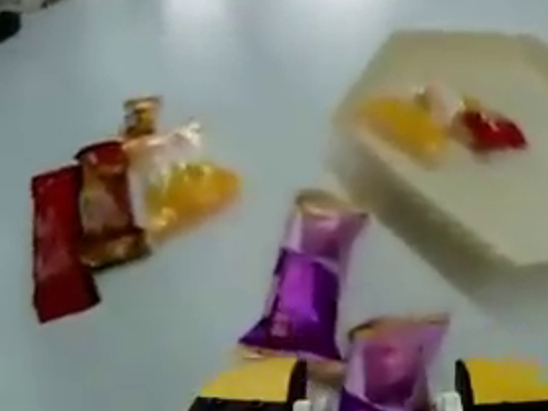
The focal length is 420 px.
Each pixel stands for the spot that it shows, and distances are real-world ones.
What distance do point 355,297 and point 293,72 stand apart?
18.6 centimetres

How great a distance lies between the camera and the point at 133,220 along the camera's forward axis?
199mm

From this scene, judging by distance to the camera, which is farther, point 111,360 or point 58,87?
point 58,87

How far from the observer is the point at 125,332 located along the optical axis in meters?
0.170

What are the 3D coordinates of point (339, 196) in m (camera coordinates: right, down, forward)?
(0.033, -0.004, 0.209)

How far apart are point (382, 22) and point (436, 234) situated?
0.802ft

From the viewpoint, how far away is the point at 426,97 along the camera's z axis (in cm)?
21.8

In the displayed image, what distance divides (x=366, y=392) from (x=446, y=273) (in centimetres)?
7.4

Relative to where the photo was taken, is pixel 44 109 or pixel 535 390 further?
pixel 44 109

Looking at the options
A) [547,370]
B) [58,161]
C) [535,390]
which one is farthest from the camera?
[58,161]

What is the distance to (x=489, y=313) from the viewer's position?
0.156 m

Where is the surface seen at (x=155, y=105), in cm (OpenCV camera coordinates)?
(-8.3, -6.4, 27.1)

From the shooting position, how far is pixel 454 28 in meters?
0.337

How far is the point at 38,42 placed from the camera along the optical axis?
400 mm

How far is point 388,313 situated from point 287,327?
4.4 cm

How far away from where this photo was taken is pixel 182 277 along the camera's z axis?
18.7 centimetres

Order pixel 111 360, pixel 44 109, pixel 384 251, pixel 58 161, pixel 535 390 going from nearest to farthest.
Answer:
1. pixel 535 390
2. pixel 111 360
3. pixel 384 251
4. pixel 58 161
5. pixel 44 109

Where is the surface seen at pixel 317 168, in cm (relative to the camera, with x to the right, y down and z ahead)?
(2.3, -2.0, 22.5)

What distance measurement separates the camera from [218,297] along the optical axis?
7.03 inches

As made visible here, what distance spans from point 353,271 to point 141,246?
9.9 centimetres

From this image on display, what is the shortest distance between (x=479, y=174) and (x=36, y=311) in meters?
0.237

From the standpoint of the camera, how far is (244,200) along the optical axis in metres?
0.214

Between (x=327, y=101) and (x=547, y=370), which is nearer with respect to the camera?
(x=547, y=370)
